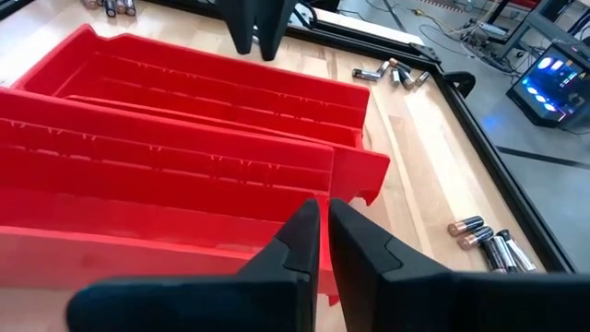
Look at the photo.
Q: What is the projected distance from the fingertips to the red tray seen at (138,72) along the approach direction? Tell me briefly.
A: 21.6 centimeters more.
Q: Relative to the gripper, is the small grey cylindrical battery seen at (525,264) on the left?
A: No.
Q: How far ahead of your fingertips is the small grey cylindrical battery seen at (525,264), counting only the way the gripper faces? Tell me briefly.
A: About 17.4 centimeters, forward only.
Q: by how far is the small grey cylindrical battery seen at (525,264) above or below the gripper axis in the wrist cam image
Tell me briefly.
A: Should be 16.4 centimeters down.
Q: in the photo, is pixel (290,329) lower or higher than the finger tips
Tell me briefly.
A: Pixel (290,329) is lower in the photo.
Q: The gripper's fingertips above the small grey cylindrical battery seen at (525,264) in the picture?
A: Yes.
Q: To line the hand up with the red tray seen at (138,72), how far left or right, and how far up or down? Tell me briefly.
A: Roughly 16.6 centimeters to the left and 3.6 centimeters up.
